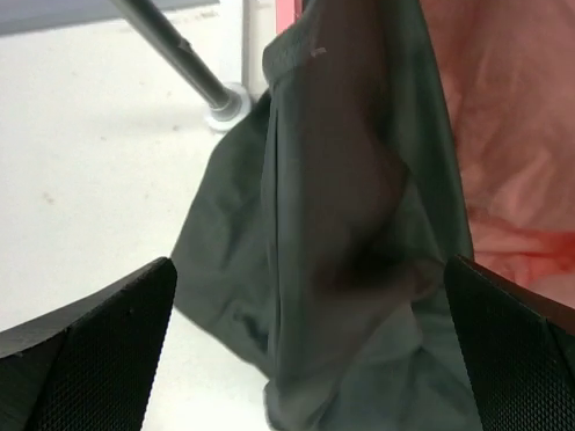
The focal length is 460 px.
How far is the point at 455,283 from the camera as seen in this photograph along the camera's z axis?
0.470 feet

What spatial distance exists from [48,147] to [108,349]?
0.57 meters

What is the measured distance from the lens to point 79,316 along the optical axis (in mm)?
99

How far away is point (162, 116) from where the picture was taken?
55.3 cm

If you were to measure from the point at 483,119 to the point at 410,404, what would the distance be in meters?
0.25

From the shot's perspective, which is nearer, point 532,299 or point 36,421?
point 36,421

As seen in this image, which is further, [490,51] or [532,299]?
[490,51]

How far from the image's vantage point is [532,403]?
0.300 feet

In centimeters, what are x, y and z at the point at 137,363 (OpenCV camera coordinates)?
(-3.9, 3.9, 12.2)

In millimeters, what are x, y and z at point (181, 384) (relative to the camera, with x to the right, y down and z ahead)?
(-107, 170, 470)

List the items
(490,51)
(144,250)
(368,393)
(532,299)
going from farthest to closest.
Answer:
(144,250) > (368,393) > (490,51) > (532,299)

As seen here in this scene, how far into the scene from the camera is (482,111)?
1.117 ft

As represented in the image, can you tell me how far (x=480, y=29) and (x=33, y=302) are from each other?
1.804 ft

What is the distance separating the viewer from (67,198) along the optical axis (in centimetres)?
57.0

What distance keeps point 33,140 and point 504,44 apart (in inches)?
22.58

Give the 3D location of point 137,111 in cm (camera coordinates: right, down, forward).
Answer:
(-18.4, -12.8, 56.7)

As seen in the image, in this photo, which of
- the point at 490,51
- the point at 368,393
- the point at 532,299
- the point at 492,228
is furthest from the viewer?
the point at 368,393

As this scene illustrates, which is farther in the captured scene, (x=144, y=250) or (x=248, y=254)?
(x=144, y=250)

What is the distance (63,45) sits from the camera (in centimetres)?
63.3

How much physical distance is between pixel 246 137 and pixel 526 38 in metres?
0.28

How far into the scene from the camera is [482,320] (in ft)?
0.39

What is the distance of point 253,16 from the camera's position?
53.8 cm

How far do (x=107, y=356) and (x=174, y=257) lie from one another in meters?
0.40
